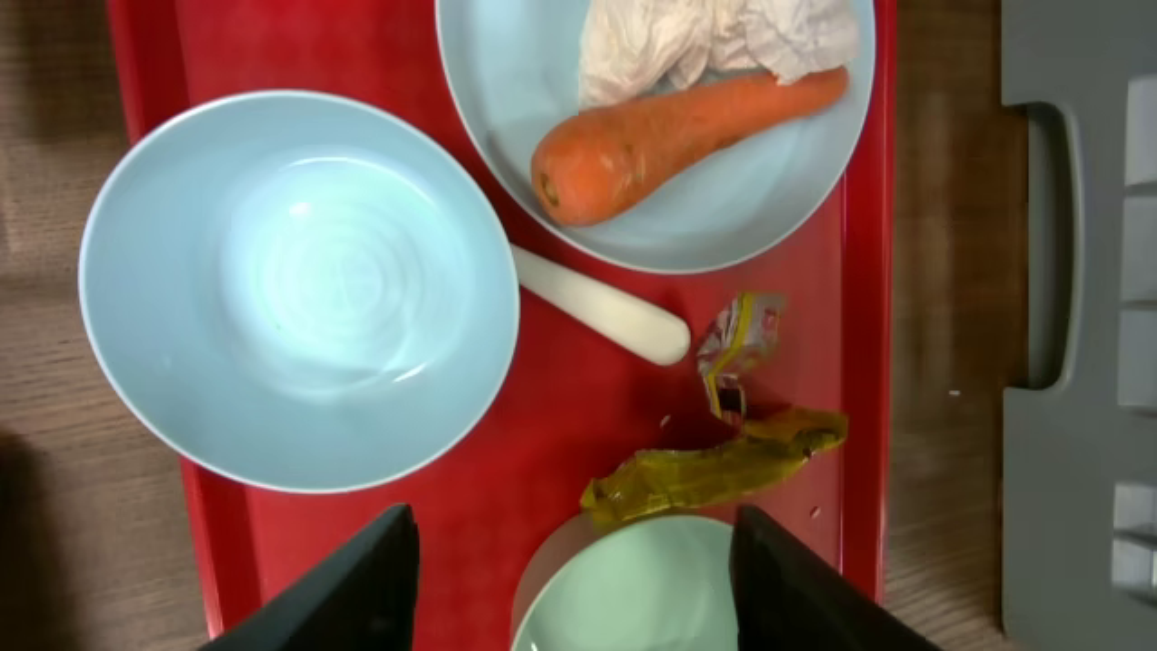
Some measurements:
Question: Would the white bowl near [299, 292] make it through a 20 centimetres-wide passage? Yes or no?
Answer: Yes

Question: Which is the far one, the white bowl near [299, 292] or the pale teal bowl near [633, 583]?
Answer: The pale teal bowl

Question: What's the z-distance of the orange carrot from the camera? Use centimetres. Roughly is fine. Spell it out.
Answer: Twenty-one centimetres

